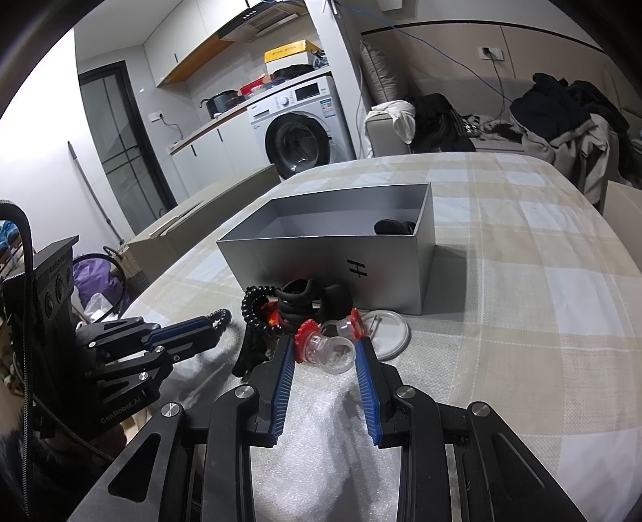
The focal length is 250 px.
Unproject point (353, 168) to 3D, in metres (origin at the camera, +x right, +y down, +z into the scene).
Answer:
(0.077, -0.226, 0.585)

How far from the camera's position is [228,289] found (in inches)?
10.92

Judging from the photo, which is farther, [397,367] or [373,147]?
[373,147]

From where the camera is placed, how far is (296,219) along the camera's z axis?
294 millimetres

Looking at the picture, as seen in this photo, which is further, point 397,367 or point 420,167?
point 420,167

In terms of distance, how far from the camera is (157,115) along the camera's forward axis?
1820 mm

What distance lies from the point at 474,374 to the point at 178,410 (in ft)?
0.491

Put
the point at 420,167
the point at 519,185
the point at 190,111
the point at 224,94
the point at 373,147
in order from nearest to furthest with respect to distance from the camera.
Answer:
the point at 519,185, the point at 420,167, the point at 373,147, the point at 224,94, the point at 190,111

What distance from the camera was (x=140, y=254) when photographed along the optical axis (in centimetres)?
61.1

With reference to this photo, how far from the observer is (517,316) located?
13.6 centimetres

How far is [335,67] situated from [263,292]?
1409 millimetres

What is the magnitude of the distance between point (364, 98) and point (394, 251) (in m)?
1.367

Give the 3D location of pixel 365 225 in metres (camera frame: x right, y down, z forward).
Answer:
(0.046, -0.037, 0.257)

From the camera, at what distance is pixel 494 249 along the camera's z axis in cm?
20.1

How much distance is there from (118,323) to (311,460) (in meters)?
0.192

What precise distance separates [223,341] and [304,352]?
0.111 metres

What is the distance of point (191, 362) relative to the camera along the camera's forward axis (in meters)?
0.192

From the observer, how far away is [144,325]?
168 millimetres

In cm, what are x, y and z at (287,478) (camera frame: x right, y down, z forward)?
(-1.9, 11.6, 9.7)

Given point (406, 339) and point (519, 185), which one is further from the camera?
point (519, 185)

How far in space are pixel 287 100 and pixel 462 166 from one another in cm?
124.2

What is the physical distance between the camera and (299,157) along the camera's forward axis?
1.525 m

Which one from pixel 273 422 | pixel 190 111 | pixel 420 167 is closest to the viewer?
pixel 273 422
